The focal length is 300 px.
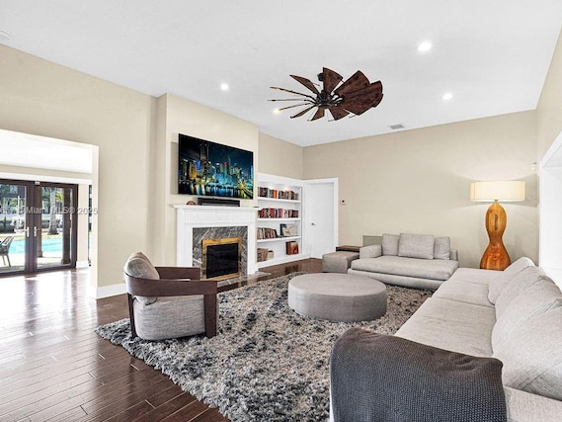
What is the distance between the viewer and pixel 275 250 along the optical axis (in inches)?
289

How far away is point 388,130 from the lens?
623 centimetres

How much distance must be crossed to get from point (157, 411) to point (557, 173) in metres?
5.03

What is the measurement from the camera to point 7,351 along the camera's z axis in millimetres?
2574

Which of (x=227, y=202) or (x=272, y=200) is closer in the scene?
(x=227, y=202)

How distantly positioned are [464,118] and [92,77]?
5.92 m

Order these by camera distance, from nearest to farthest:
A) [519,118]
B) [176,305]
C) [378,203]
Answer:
[176,305], [519,118], [378,203]

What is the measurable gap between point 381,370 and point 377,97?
2.73m

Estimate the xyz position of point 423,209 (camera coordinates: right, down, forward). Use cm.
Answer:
(281, -4, 592)

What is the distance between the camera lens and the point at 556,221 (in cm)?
381

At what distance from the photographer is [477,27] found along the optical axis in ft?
9.20

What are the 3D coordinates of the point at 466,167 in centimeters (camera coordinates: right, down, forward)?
(339, -79, 546)

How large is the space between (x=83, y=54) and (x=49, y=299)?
3.17 m

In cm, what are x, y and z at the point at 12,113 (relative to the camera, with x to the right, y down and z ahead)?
(-300, -109, 340)

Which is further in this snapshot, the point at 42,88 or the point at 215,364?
the point at 42,88

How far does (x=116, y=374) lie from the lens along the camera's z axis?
2.23 m

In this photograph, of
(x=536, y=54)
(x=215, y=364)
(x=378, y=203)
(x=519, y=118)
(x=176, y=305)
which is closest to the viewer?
(x=215, y=364)

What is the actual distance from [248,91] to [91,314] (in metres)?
3.50

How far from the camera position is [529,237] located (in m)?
4.89

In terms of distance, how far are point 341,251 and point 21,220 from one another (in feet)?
22.2

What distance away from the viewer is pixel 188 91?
4.47 meters

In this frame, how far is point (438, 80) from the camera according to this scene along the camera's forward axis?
3.91 meters

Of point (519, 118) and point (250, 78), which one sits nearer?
point (250, 78)
